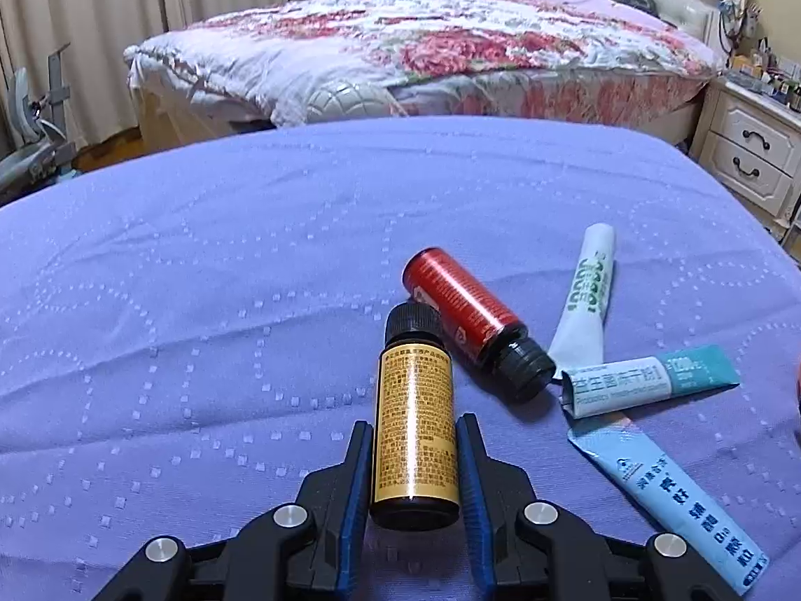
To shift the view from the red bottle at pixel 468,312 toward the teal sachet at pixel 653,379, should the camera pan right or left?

right

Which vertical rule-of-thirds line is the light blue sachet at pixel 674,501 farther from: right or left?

left

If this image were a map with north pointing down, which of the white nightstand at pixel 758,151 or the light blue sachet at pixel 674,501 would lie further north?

the light blue sachet

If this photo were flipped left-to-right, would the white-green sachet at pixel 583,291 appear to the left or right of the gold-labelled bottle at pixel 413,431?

left

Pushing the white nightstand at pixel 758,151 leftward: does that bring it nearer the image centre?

yes

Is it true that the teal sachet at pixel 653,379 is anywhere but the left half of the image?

yes

